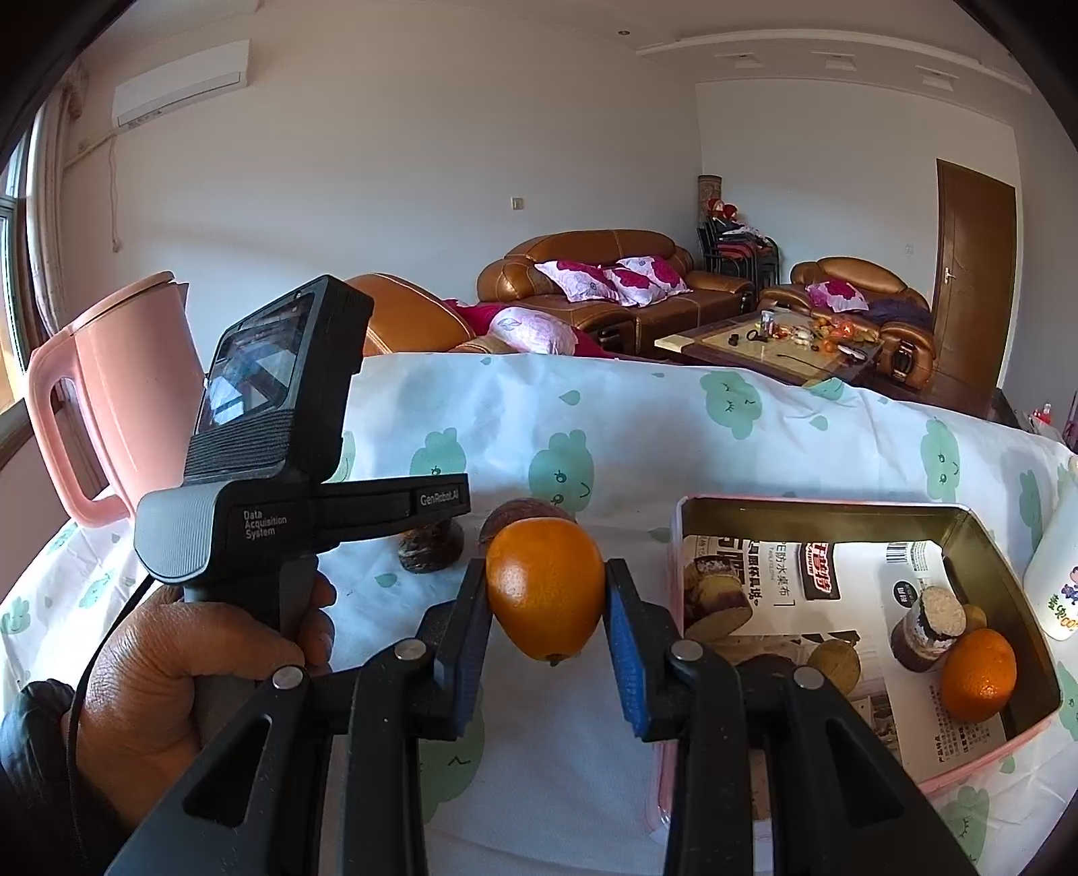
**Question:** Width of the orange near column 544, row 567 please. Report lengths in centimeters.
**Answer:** Looks like 3 centimeters.

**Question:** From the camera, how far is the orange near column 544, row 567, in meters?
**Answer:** The orange near column 544, row 567 sits about 0.10 meters away.

